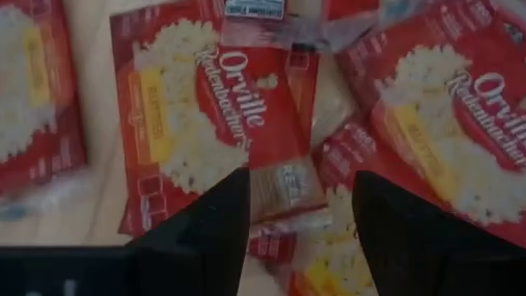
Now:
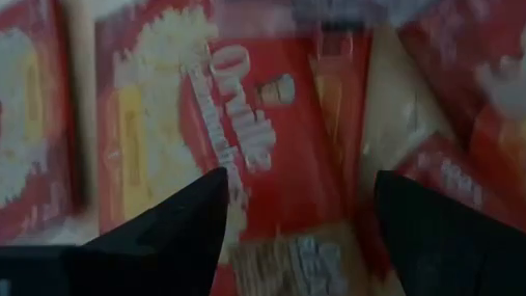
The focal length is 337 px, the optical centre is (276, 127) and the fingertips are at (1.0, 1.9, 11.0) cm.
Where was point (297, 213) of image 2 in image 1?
[281, 152]
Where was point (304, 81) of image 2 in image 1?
[283, 79]
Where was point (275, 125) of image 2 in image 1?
[266, 102]
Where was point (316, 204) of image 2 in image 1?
[292, 146]
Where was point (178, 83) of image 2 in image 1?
[194, 71]
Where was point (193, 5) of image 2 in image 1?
[204, 20]
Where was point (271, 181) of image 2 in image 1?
[264, 134]
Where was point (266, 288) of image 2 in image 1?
[262, 198]
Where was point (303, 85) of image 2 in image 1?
[283, 81]
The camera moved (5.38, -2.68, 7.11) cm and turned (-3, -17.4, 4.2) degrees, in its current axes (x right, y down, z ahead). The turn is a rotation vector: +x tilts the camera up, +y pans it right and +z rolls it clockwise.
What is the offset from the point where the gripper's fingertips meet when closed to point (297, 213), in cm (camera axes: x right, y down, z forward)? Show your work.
Same point in image 1: (281, 152)
Lens distortion: small
With the camera's turn undone = (281, 152) rotated by (3, 17.4, -4.2) degrees = (388, 131)
Parallax in x = 388 − 297 = 91 px
Pixels from centre = 388 − 276 = 112 px
Depth = (focal length × move right − pixels from centre × move ahead) / parallax = (337 × 5.38 − 112 × 7.11) / 91 = (1813.06 − 796.32) / 91 = 1016.74 / 91 = 11.2 cm
Right of the camera = (x − centre x) × depth / focal length = (297 − 276) × 11.2 / 337 = 0.7 cm
Down from the camera = (y − centre y) × depth / focal length = (213 − 127) × 11.2 / 337 = 2.9 cm
From the fingertips = (right, down, depth) − fingertips = (0.7, 2.9, 11.2) − (1.0, 1.9, 11.0) = (-0.3, 1.0, 0.2) cm
Would closing now pinch that exact spot? yes
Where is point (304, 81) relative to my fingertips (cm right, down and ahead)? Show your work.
Same point in image 1: (283, 79)
Lens distortion: small
With the camera's turn undone = (283, 79) rotated by (3, 17.4, -4.2) degrees = (385, 53)
Parallax in x = 385 − 304 = 81 px
Pixels from centre = 385 − 276 = 109 px
Depth = (focal length × move right − pixels from centre × move ahead) / parallax = (337 × 5.38 − 109 × 7.11) / 81 = (1813.06 − 774.99) / 81 = 1038.07 / 81 = 12.8 cm
Right of the camera = (x − centre x) × depth / focal length = (304 − 276) × 12.8 / 337 = 1.1 cm
Down from the camera = (y − centre y) × depth / focal length = (81 − 127) × 12.8 / 337 = -1.7 cm
From the fingertips = (right, down, depth) − fingertips = (1.1, -1.7, 12.8) − (1.0, 1.9, 11.0) = (0.1, -3.6, 1.8) cm
Would closing now pinch that exact spot? no
